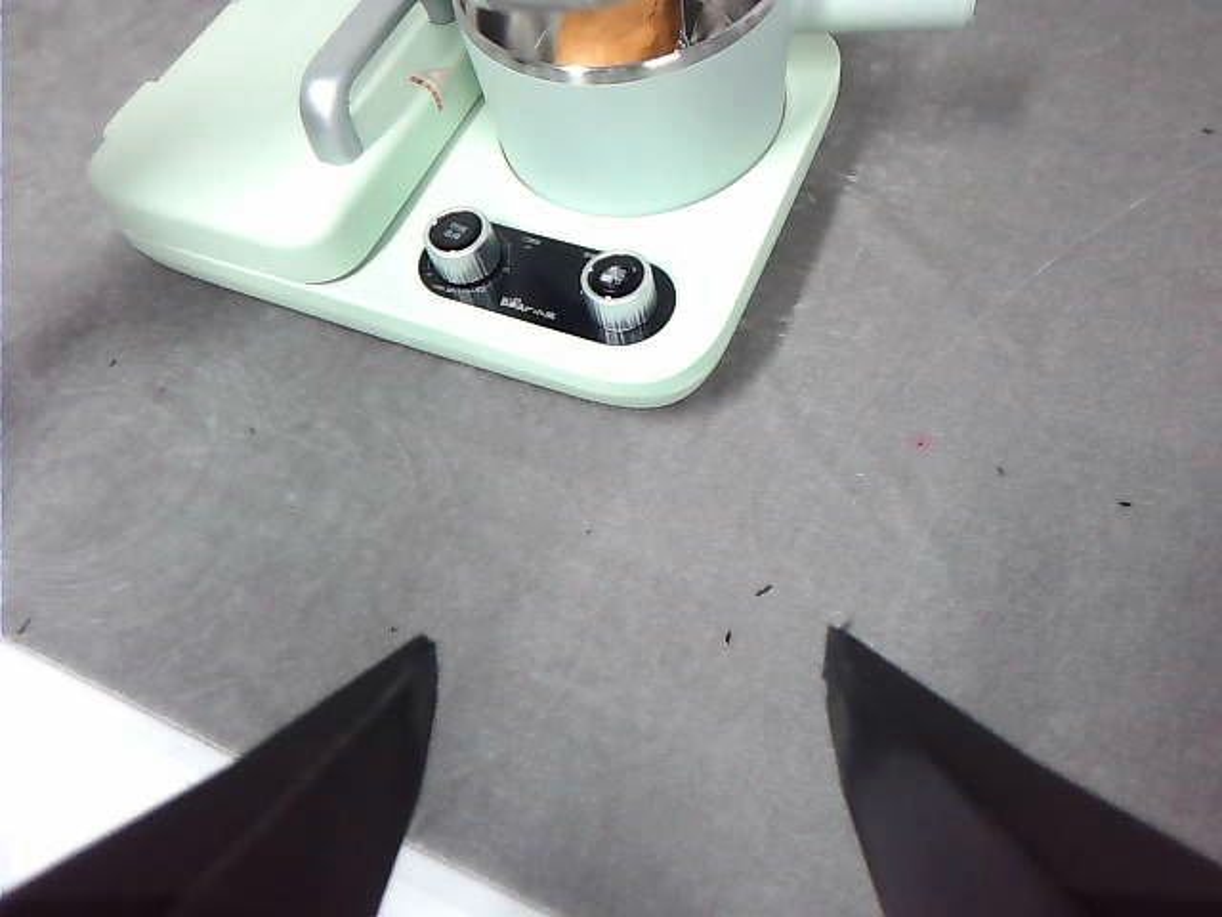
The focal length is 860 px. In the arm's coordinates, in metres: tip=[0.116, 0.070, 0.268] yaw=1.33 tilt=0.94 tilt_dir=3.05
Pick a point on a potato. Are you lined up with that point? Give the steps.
Potato: pixel (615, 33)
Spot straight below the gripper: (746, 875)
Offset right in the image ≈ -0.027 m
Offset up in the image ≈ 0.320 m
Image right, in the arm's axes = (cos(yaw), sin(yaw)) = (cos(1.33), sin(1.33)) = (0.238, 0.971)
Image up, in the arm's axes = (-sin(yaw), cos(yaw)) = (-0.971, 0.238)
Move = offset right · image right + offset up · image up = -0.027 · (0.238, 0.971) + 0.320 · (-0.971, 0.238) = (-0.317, 0.050) m
Goal = tip + move = (0.116, 0.070) + (-0.317, 0.050) = (-0.201, 0.120) m
Length of the move = √((-0.317)² + 0.050²) = 0.321 m
Lined up (within 0.02 m)? 0.321 ≥ 0.02, so no
